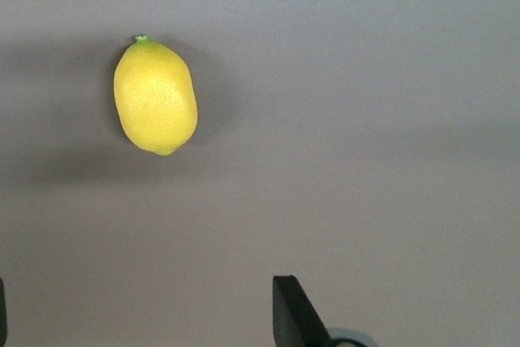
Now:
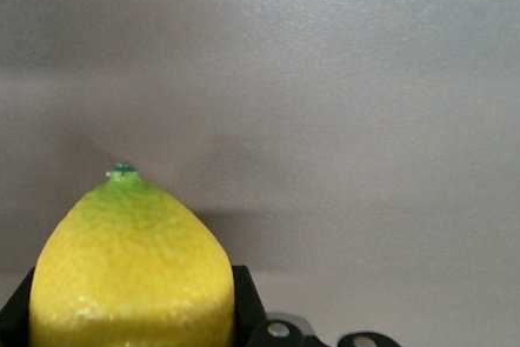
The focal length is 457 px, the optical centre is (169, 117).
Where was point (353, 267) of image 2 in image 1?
[248, 85]
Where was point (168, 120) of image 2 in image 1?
[151, 13]
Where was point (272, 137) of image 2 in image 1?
[200, 18]
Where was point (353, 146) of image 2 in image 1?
[239, 21]
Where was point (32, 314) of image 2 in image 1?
on the gripper
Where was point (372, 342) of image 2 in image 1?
on the gripper
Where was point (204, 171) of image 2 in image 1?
[169, 38]
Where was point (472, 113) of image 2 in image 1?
[294, 1]
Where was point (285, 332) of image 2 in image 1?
on the gripper
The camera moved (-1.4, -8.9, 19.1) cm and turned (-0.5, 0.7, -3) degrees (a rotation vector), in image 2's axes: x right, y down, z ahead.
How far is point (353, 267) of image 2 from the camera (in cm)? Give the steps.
Match in image 1: (248, 85)
Lens distortion: small
With the camera's turn undone = (248, 85) rotated by (0.5, -0.7, 3) degrees = (244, 85)
Parallax in y = 85 - 267 = -182 px
Pixels from centre = 85 - 117 = -32 px
Depth = (focal length × move down - pixels from centre × move ahead) / parallax = (457 × (-8.9) - (-32) × 19.1) / (-182) = (-4067.3 - (-611.2)) / (-182) = -3456.1 / (-182) = 19.0 cm
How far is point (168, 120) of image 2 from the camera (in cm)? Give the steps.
Match in image 1: (151, 13)
Lens distortion: small
With the camera's turn undone = (151, 13) rotated by (0.5, -0.7, 3) degrees = (151, 8)
Parallax in y = 8 - 120 = -112 px
Pixels from centre = 8 - 117 = -109 px
Depth = (focal length × move down - pixels from centre × move ahead) / parallax = (457 × (-8.9) - (-109) × 19.1) / (-112) = (-4067.3 - (-2081.9)) / (-112) = -1985.4 / (-112) = 17.7 cm
